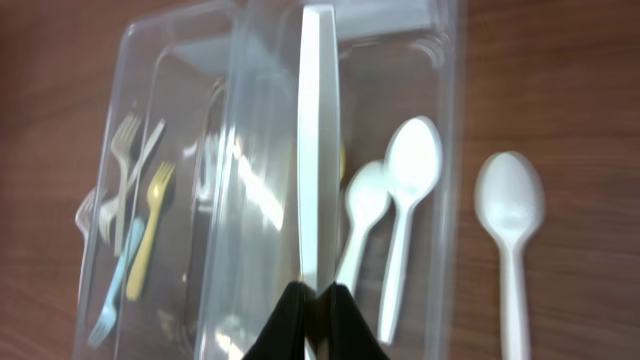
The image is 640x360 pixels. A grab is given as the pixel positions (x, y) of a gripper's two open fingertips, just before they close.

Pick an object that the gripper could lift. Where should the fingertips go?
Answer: [[106, 198], [125, 225]]

